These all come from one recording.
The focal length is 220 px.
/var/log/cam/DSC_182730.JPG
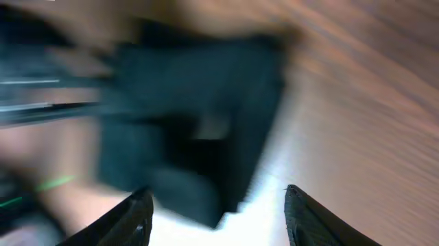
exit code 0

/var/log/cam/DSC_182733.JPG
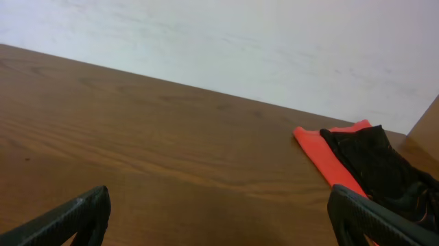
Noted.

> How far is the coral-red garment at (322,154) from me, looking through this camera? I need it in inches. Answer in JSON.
{"result_in": 17.7}
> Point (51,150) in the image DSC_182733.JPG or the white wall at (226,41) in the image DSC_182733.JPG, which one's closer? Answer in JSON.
{"result": "point (51,150) in the image DSC_182733.JPG"}
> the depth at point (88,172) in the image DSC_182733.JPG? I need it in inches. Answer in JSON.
{"result_in": 11.5}
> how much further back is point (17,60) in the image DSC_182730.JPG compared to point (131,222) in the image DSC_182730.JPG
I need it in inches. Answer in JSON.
{"result_in": 2.8}
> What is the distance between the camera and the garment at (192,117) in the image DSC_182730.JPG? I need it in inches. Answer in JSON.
{"result_in": 8.9}
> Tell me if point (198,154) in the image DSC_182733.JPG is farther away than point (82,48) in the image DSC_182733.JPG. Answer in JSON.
{"result": false}
